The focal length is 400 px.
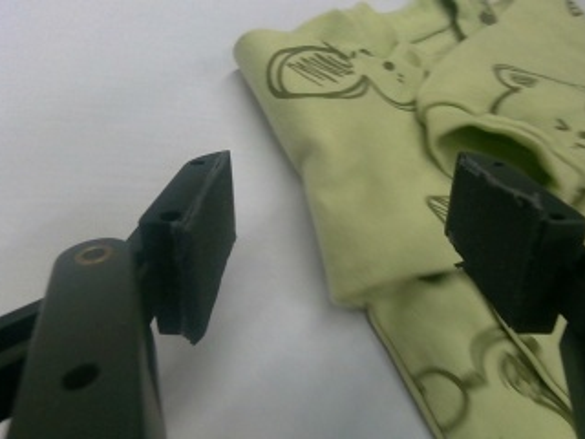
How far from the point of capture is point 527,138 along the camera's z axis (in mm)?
143

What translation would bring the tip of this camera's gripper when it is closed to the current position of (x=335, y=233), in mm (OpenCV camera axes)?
(2, 9, 12)

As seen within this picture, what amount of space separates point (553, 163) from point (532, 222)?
8.2 centimetres

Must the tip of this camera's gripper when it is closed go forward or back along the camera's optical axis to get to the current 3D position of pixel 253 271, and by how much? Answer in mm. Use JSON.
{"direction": "forward", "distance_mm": 23}

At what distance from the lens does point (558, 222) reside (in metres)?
0.072

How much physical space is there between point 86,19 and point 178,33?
0.035 metres

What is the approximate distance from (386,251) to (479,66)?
11.7cm

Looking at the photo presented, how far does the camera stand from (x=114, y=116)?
5.68 inches

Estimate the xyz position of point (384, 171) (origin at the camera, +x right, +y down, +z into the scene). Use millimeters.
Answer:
(32, -17, 135)

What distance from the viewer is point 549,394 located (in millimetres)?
127

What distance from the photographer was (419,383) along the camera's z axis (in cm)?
12.0

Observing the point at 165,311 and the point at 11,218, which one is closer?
the point at 165,311

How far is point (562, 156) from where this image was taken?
144 millimetres

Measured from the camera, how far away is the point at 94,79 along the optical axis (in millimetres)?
149

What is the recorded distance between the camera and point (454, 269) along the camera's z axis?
5.13 inches

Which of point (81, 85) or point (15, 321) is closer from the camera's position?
point (15, 321)

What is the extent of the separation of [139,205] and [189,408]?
64mm

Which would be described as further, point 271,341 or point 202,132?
point 202,132

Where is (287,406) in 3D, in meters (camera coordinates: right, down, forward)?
(-0.001, 0.054, 0.114)

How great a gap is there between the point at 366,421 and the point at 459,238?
2.41 inches

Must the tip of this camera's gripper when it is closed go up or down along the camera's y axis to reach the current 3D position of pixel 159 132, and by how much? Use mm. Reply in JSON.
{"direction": "up", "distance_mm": 27}

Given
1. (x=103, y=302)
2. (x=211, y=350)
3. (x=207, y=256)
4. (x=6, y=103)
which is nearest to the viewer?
(x=103, y=302)

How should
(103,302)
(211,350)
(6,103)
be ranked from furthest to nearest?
(6,103)
(211,350)
(103,302)

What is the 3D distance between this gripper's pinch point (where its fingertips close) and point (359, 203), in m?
0.019

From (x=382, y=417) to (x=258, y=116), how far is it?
11.7 cm

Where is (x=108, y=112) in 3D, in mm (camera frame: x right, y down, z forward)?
(-65, -38, 145)

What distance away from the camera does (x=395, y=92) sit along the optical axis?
0.166m
